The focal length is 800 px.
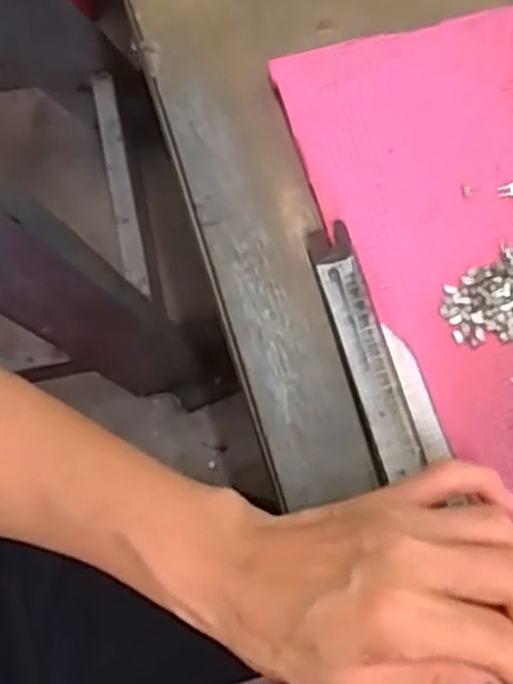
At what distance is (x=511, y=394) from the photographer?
1.201ft

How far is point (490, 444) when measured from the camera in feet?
1.187

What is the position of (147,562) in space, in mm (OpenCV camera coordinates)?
(-41, 86, 325)

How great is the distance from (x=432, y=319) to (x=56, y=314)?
547 mm

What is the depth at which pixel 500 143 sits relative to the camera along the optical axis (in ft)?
1.296

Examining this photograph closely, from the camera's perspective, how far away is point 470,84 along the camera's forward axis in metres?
0.403

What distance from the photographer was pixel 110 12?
48.85 inches

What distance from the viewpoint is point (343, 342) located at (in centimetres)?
37.3

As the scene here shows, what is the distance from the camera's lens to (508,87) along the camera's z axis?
403 millimetres

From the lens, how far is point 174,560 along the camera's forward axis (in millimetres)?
323

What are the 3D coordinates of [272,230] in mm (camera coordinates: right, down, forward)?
(10, -56, 400)

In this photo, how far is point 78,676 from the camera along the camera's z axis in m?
0.565

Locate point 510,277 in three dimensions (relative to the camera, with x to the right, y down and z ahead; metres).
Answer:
(0.124, -0.032, 0.374)

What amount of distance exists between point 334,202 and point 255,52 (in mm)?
99
